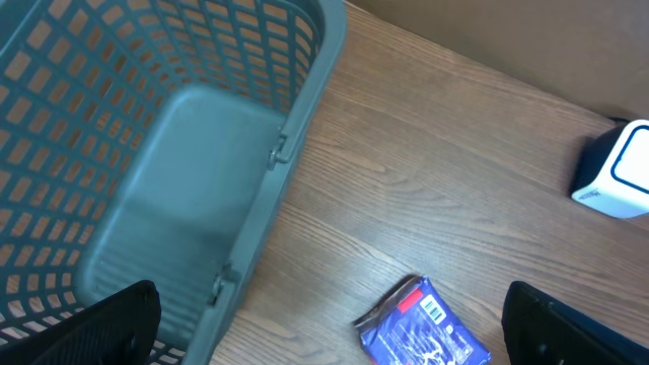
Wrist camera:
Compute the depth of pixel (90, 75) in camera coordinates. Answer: 36.9 centimetres.
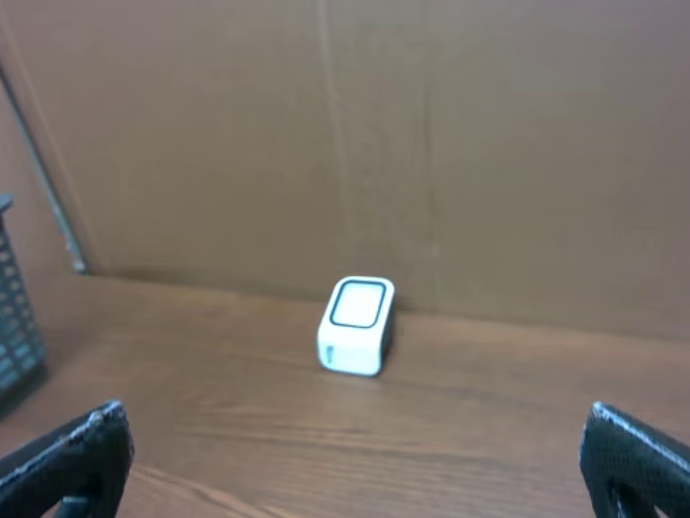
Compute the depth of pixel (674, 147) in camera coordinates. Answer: 53.1 centimetres.
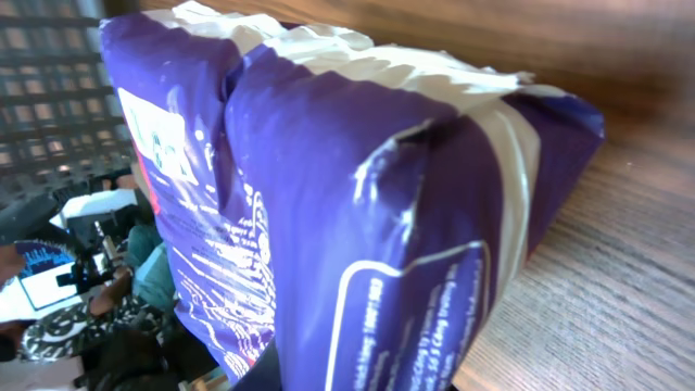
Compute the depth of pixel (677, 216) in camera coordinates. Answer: 9.9 centimetres.
